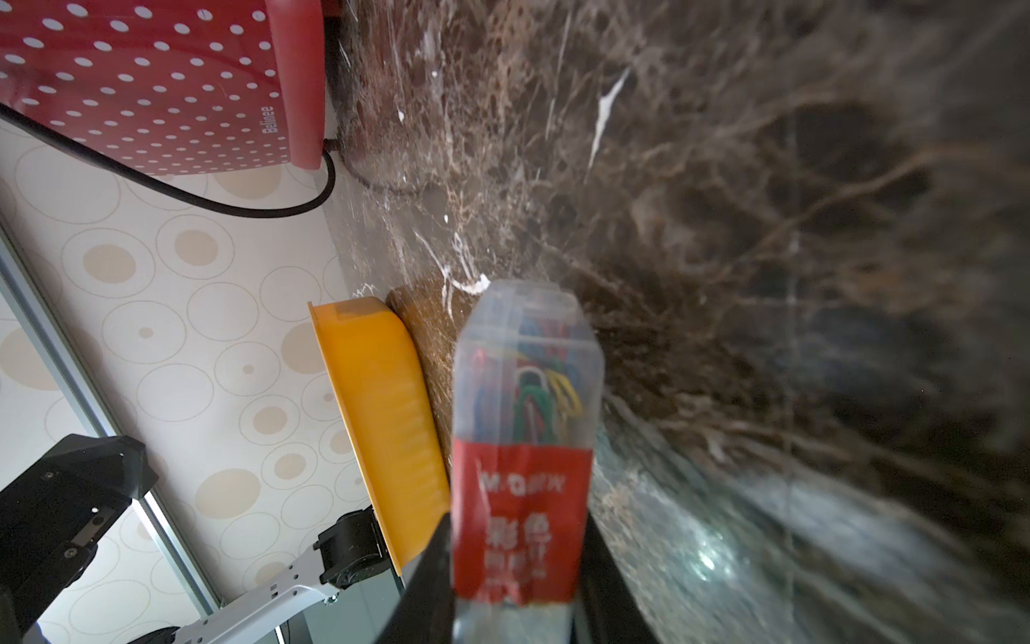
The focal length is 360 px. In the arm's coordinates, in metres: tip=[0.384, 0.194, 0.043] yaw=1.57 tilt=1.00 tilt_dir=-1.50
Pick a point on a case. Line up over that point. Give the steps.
Case: pixel (527, 423)
Going straight down, the gripper lands at: (606, 466)
Error right in the image ≈ 0.013 m (as if seen from straight overhead; perspective puts the point's pixel left of the landing spot)
Error up in the image ≈ 0.048 m
Image right, in the arm's axes = (cos(yaw), sin(yaw)) = (cos(1.57), sin(1.57)) = (0.001, 1.000)
Image up, in the arm's axes = (-sin(yaw), cos(yaw)) = (-1.000, 0.001)
Move = error right × image right + error up × image up = 0.013 × (0.001, 1.000) + 0.048 × (-1.000, 0.001) = (-0.048, 0.013) m
Target = tip + move = (0.384, 0.194) + (-0.048, 0.013) = (0.336, 0.207) m
Length of the move = √((-0.048)² + 0.013²) = 0.050 m
Lined up before the move (within 0.02 m)? 0.050 ≥ 0.02, so no
